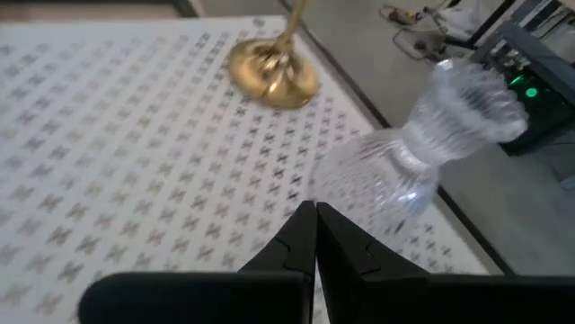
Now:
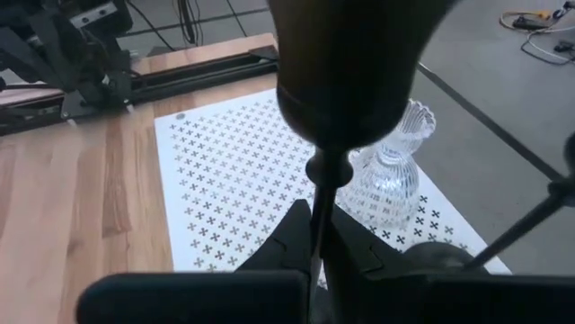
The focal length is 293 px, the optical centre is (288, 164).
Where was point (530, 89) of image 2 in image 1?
[397, 77]
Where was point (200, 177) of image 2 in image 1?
[38, 167]
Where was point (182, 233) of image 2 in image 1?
out of view
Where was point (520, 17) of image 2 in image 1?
[394, 11]
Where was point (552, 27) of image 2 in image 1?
[414, 26]
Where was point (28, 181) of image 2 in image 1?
out of view
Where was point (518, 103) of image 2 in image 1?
[389, 88]
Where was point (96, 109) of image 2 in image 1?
out of view
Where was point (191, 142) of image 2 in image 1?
[14, 89]
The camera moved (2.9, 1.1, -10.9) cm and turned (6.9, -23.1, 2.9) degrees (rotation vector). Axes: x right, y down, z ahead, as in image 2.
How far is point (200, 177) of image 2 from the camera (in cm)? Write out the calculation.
In image 1: (38, 167)
Lens distortion: small
With the camera's turn undone = (38, 167) rotated by (-6.9, 23.1, -2.9) degrees = (196, 206)
Parallax in y = 206 − 177 = 29 px
Pixels from centre = 206 − 164 = 42 px
Depth = (focal length × move down − pixels from centre × move ahead) / parallax = (293 × 1.1 − 42 × (-10.9)) / 29 = (322.3 − (-457.8)) / 29 = 780.1 / 29 = 26.9 cm
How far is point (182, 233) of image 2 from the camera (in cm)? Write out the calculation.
In image 1: out of view, so can't triangulate
Depth by eye ≈ 23.3 cm
